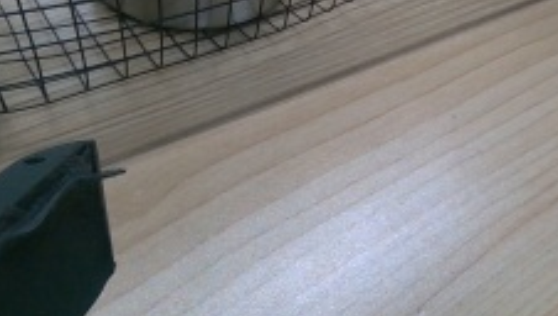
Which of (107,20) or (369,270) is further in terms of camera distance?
(107,20)

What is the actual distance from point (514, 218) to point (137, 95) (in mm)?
140

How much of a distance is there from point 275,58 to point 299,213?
0.073 meters

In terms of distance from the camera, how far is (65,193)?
79 millimetres

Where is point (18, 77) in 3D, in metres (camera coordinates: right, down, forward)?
(-0.091, -0.028, 0.196)

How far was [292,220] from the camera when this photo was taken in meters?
0.171

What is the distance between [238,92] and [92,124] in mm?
52

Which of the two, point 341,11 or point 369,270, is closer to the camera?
point 369,270

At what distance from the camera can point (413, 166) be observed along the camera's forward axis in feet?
0.622

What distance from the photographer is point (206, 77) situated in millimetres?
206

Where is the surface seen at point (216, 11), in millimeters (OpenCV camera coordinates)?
(-24, -57, 210)

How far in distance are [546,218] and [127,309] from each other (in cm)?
14.1

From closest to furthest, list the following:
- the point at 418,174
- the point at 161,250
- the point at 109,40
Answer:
the point at 161,250 → the point at 418,174 → the point at 109,40

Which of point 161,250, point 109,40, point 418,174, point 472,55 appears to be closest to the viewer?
point 161,250

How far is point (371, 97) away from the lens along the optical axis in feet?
0.686

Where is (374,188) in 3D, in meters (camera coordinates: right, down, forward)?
(0.033, 0.011, 0.182)

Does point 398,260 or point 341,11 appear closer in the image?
point 398,260

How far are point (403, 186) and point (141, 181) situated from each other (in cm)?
8.7

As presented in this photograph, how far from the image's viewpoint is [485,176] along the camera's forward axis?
7.50 inches

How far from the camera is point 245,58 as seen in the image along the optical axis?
215 millimetres

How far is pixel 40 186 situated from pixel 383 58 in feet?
0.565

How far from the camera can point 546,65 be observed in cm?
23.4

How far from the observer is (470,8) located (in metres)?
0.253
